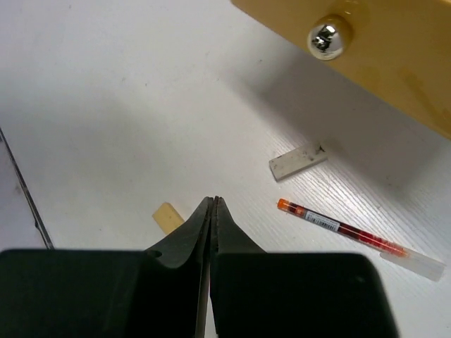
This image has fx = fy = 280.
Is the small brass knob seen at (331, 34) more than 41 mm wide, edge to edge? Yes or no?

No

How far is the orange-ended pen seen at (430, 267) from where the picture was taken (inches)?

8.8 in

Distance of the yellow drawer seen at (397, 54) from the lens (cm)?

13.9 cm

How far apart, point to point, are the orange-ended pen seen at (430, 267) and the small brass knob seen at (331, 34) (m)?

0.203 m

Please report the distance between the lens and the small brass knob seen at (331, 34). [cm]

14.3 cm

